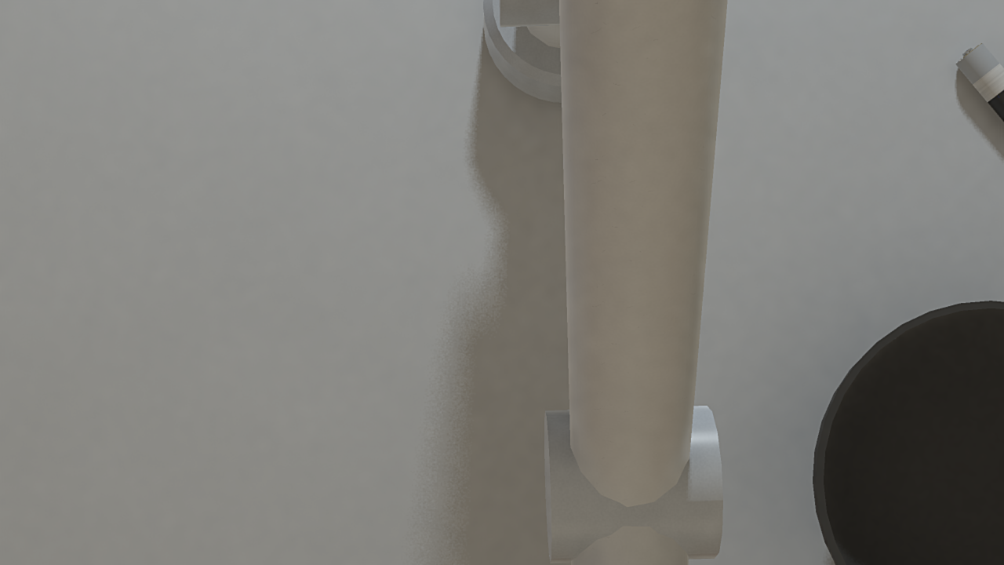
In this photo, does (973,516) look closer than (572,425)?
No

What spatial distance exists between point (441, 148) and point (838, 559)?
0.792ft

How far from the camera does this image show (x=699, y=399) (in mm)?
611

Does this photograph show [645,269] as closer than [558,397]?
Yes

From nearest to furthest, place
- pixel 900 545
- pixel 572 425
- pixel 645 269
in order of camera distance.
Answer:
pixel 645 269, pixel 572 425, pixel 900 545

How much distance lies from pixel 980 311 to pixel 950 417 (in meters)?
0.067

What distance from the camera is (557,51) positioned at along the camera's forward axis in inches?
23.40

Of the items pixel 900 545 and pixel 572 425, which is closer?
pixel 572 425

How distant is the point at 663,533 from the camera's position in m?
0.490

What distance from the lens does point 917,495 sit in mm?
602

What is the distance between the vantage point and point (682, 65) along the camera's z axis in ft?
1.131

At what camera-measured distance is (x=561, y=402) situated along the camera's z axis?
2.003 feet

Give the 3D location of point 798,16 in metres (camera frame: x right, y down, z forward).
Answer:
(0.133, -0.119, 0.633)

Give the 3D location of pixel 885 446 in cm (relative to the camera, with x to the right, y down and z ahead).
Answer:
(16.4, 7.0, 60.4)

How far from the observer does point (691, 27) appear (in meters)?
0.338

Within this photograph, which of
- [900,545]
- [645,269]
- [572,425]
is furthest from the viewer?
[900,545]

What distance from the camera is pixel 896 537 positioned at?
0.598 meters

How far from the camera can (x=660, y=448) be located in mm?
464

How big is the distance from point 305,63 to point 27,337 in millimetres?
170

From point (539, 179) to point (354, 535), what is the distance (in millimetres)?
173

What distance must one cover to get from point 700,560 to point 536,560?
6.9 centimetres

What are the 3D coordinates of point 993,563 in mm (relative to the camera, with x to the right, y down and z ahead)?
(207, 118, 596)

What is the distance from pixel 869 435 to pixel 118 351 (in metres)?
0.324
